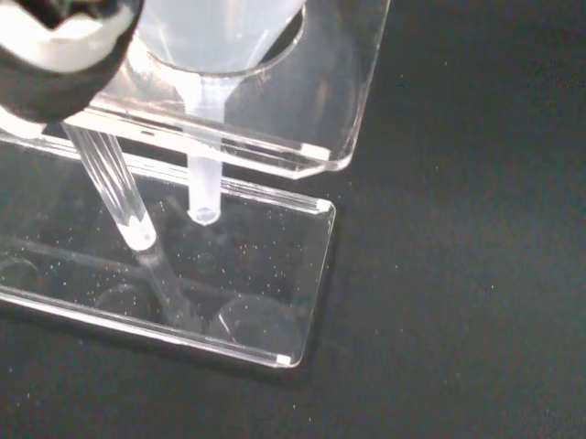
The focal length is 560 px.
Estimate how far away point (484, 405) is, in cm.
27.7
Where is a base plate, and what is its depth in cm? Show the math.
Pixel: (229, 287)
Edges: (132, 333), (171, 166)
Span in the image = sqrt((171 - 132)^2 + (333 - 166)^2) = 171 px
Actual span ≈ 10.0 cm
Distance from the camera = focal length * actual span / span in the image = 560 * 10.0 / 171 = 32.7 cm
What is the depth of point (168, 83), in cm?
13.5
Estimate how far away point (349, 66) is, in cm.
13.9
